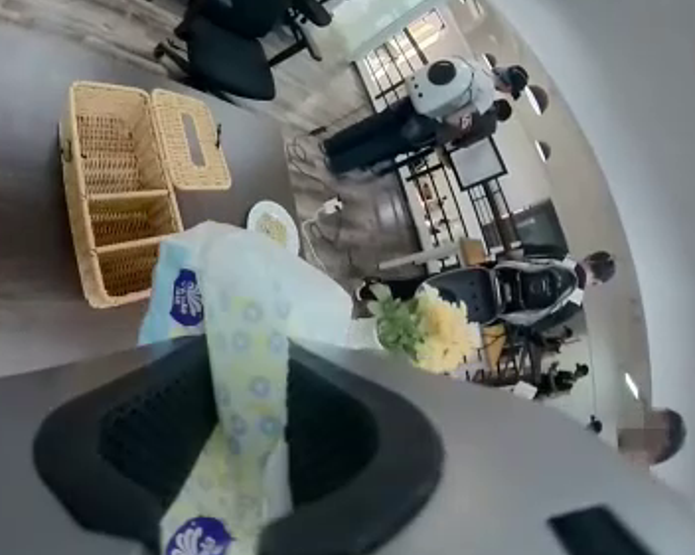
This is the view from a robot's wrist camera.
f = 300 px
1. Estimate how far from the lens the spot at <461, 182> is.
2.75 metres
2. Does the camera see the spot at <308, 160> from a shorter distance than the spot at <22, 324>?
No
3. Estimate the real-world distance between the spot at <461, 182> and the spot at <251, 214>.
2.60 metres
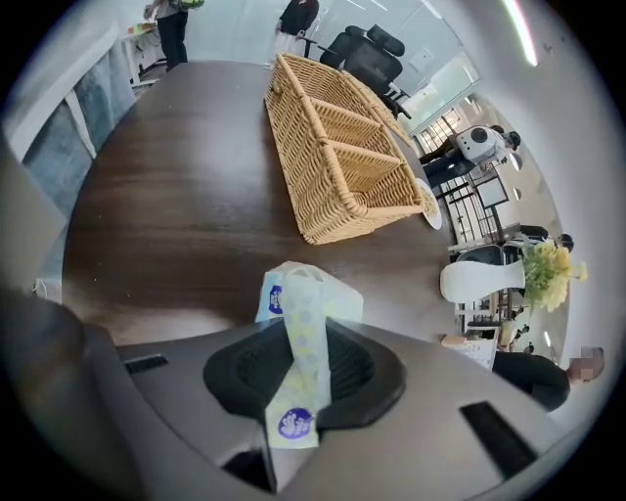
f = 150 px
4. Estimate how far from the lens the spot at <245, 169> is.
0.16 metres
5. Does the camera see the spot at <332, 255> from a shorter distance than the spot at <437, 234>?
Yes
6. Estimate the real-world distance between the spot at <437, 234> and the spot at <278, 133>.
0.47 metres
